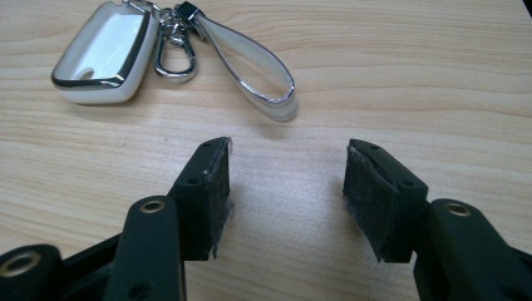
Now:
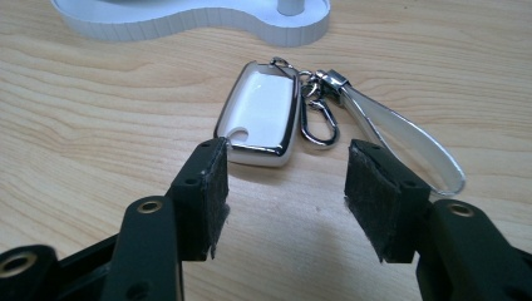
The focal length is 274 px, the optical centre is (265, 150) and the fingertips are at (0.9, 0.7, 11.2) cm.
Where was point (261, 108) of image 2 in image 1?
[110, 46]
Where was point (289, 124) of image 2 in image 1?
[130, 55]
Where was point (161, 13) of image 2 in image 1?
out of view
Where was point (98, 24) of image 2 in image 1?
out of view
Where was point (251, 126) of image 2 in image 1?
[97, 64]
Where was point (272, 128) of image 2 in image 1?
[116, 63]
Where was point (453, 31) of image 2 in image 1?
out of view
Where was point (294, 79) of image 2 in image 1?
[146, 15]
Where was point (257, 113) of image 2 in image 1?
[105, 51]
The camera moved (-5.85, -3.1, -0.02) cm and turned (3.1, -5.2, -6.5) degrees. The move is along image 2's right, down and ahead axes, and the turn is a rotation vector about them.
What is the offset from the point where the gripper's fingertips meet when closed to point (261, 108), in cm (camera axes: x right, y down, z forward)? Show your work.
Same point in image 1: (110, 46)
Lens distortion: small
Corrected for the turn = (110, 46) rotated by (-3.1, 5.2, 6.5) degrees = (155, 52)
Shift in x = 155 − 261 = -106 px
Pixels from centre = 155 − 265 = -110 px
Depth = (focal length × move right − pixels from centre × move ahead) ÷ shift = (274 × (-5.85) − (-110) × (-0.02)) ÷ (-106) = (-1602.9 − 2.2) ÷ (-106) = -1605.1 ÷ (-106) = 15.1 cm
Right of the camera = (x − centre x) × depth ÷ focal length = (261 − 265) × 15.1 ÷ 274 = -0.2 cm
Down from the camera = (y − centre y) × depth ÷ focal length = (108 − 150) × 15.1 ÷ 274 = -2.3 cm
Offset = (right, down, depth) − fingertips = (-0.2, -2.3, 15.1) − (0.9, 0.7, 11.2) = (-1.1, -3.0, 3.9) cm
Between the fingers? no
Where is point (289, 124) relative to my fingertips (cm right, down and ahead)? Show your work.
Same point in image 1: (130, 55)
Lens distortion: small
Corrected for the turn = (130, 55) rotated by (-3.1, 5.2, 6.5) degrees = (172, 62)
Shift in x = 172 − 289 = -117 px
Pixels from centre = 172 − 265 = -93 px
Depth = (focal length × move right − pixels from centre × move ahead) ÷ shift = (274 × (-5.85) − (-93) × (-0.02)) ÷ (-117) = (-1602.9 − 1.86) ÷ (-117) = -1604.76 ÷ (-117) = 13.7 cm
Right of the camera = (x − centre x) × depth ÷ focal length = (289 − 265) × 13.7 ÷ 274 = 1.2 cm
Down from the camera = (y − centre y) × depth ÷ focal length = (124 − 150) × 13.7 ÷ 274 = -1.3 cm
Offset = (right, down, depth) − fingertips = (1.2, -1.3, 13.7) − (0.9, 0.7, 11.2) = (0.3, -2.0, 2.5) cm
Between the fingers? no
